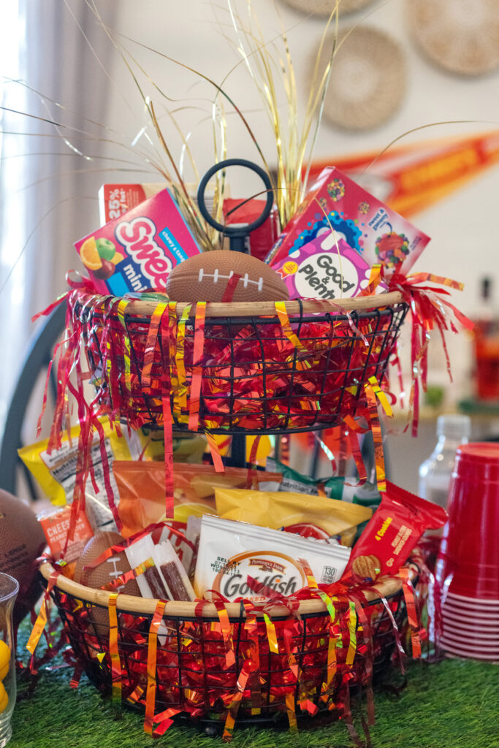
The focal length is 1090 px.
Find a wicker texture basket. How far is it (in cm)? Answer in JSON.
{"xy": [250, 649], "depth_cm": 95.3}
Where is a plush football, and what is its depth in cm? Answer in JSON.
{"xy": [220, 273], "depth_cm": 96.3}
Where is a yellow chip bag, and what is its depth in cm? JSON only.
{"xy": [291, 511], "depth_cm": 107.3}
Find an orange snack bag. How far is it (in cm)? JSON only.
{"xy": [185, 490], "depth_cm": 109.6}
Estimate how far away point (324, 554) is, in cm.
100.7
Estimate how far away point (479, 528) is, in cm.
112.0
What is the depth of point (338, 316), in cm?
94.7
